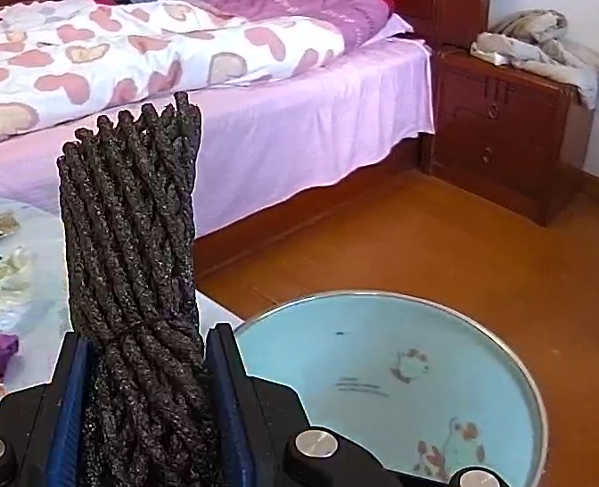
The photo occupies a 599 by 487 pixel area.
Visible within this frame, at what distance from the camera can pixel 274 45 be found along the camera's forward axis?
1.396 m

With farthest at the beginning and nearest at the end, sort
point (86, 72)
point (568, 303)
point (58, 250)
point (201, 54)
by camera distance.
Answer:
point (568, 303) > point (201, 54) > point (86, 72) > point (58, 250)

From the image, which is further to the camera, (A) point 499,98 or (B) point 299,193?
(A) point 499,98

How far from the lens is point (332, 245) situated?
1.597 meters

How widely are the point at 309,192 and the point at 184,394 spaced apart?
151.1cm

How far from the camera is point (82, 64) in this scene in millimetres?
1122

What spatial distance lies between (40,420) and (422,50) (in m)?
1.925

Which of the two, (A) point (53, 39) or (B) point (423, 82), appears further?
(B) point (423, 82)

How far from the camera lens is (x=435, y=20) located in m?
1.854

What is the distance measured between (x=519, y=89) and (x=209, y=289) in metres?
1.161

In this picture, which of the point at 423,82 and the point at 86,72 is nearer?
the point at 86,72

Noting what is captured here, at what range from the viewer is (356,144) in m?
1.676

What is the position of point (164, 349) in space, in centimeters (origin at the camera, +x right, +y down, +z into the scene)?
(-2.9, 2.3, 11.6)

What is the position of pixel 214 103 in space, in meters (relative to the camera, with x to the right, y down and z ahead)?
(-0.195, -0.329, 1.264)

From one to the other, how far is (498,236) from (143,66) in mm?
1189

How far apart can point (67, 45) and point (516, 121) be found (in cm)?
138.9

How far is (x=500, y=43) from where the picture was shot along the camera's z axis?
1716 mm

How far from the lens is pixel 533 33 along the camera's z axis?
169.3cm

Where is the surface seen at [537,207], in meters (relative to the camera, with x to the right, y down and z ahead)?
(0.823, -0.106, 1.759)

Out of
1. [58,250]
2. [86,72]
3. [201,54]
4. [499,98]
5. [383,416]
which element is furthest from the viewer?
[499,98]

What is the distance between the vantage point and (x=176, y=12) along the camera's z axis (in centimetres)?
168.1

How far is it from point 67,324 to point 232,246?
1131 mm

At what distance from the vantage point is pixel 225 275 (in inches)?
56.93
